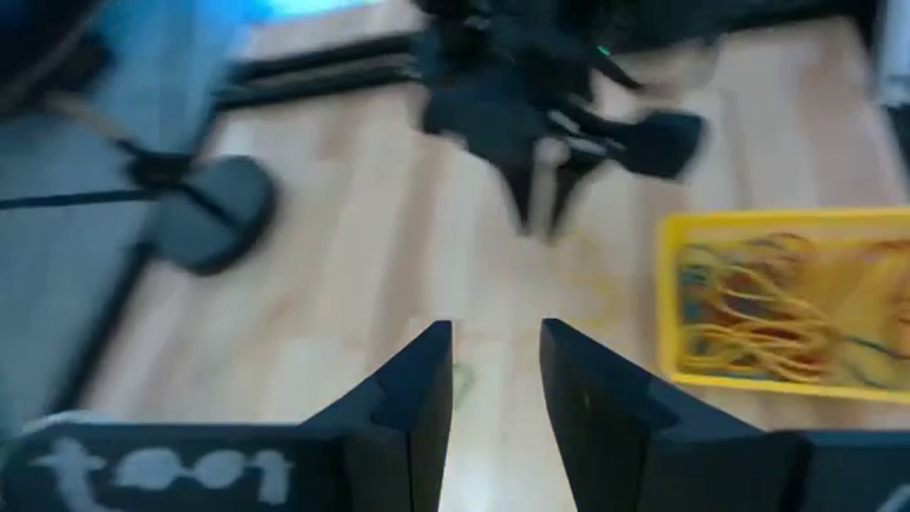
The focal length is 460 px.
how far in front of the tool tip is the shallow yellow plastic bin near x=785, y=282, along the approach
7.3 in
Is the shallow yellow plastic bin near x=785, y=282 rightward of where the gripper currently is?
yes
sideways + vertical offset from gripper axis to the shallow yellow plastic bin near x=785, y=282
right 8.1 in, then down 2.4 in
